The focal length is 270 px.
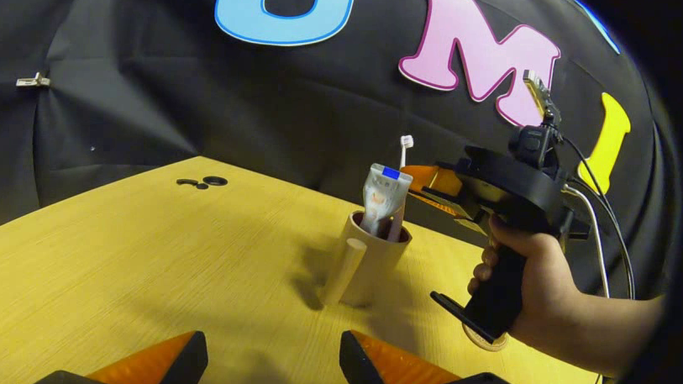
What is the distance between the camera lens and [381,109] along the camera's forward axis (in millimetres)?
509

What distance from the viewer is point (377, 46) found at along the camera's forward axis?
1.458 feet

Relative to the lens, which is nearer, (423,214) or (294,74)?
(294,74)

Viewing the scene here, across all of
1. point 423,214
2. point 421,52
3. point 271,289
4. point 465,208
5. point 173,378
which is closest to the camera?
point 173,378

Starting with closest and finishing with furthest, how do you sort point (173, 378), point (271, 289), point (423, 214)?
point (173, 378), point (271, 289), point (423, 214)

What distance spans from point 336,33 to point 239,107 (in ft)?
0.92

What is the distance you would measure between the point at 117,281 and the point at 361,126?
0.51 meters

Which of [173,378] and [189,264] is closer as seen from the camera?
[173,378]

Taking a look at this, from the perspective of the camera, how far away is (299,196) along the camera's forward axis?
569mm

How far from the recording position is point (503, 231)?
0.20 meters

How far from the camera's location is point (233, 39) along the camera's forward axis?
17.78 inches

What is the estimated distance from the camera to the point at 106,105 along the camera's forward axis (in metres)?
0.44

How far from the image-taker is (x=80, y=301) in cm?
14.0

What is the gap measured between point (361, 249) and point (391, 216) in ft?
0.22

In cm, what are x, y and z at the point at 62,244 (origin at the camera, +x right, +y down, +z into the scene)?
(-32.9, 6.1, 18.6)

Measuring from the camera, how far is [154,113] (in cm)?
52.5

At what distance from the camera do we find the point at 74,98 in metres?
0.37

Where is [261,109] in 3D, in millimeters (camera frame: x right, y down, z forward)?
(-162, -206, 540)

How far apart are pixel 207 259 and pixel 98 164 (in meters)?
0.53

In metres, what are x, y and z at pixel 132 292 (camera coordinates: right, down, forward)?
(-0.200, 0.110, 0.186)

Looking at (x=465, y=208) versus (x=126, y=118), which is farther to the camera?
(x=126, y=118)

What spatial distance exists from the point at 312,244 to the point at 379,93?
13.51 inches

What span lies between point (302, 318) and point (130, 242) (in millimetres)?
236
